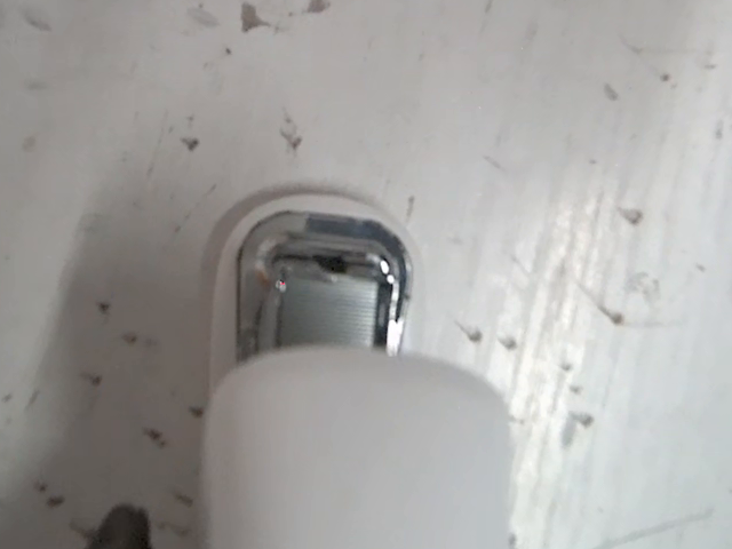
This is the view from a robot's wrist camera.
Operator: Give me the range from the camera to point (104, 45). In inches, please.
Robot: around 4.0 inches
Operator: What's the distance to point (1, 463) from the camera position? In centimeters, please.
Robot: around 10.7 centimeters
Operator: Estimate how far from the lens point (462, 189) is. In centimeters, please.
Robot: around 11.3 centimeters
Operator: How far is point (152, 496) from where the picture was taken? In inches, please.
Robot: around 4.3 inches
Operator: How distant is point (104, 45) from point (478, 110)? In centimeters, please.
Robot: around 5.4 centimeters
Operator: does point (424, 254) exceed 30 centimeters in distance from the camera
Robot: no
